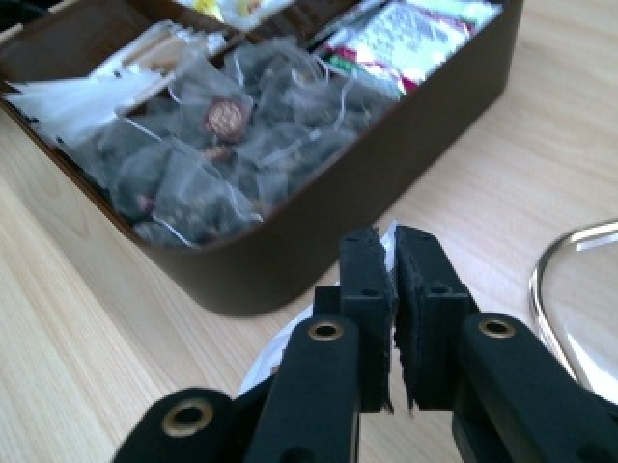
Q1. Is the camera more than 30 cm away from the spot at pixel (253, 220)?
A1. nope

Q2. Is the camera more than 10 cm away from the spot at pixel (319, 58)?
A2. yep

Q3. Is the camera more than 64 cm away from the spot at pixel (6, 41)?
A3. nope

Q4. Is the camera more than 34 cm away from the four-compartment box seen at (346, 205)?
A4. nope

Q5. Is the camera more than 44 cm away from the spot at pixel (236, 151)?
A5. nope

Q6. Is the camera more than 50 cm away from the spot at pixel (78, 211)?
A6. nope

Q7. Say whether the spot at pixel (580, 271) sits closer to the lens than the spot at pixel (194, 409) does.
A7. nope

